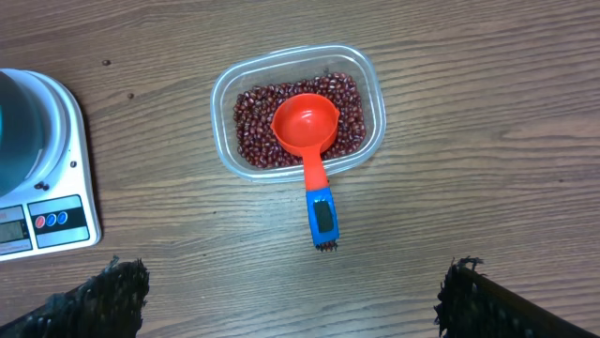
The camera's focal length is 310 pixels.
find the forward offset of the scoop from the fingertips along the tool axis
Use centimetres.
23.9 centimeters forward.
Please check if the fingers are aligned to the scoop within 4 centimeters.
yes
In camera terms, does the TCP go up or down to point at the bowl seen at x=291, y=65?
Go up.
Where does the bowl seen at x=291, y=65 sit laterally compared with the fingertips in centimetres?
From here, 0.8 centimeters left.
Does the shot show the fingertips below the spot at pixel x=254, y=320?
No.
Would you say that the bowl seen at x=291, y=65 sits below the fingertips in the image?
No.
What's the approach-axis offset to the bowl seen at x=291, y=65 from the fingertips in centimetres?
That'd be 23.6 centimeters.
